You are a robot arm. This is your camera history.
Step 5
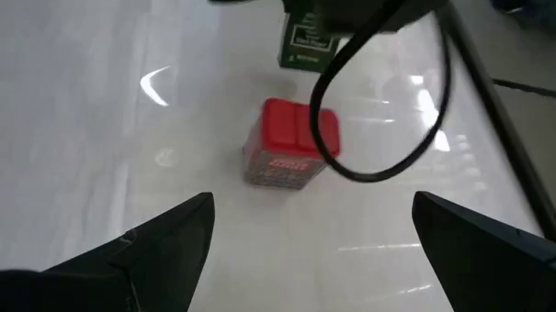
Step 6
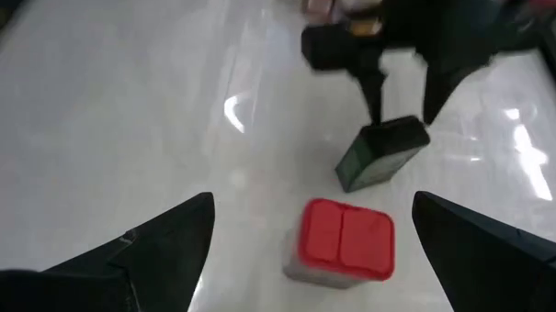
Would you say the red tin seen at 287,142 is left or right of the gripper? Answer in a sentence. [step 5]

To bring the tool in line with the red tin seen at 287,142, nudge it left.

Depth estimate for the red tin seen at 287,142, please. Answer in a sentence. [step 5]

Relative to the camera, the red tin seen at 287,142 sits at a depth of 22.5 cm.

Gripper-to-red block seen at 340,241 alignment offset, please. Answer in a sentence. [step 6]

To face the red block seen at 340,241 head-on, the hand should translate 2.1 cm to the right and 6.6 cm down.

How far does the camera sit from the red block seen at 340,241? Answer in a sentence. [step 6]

The red block seen at 340,241 has a depth from the camera of 19.8 cm.

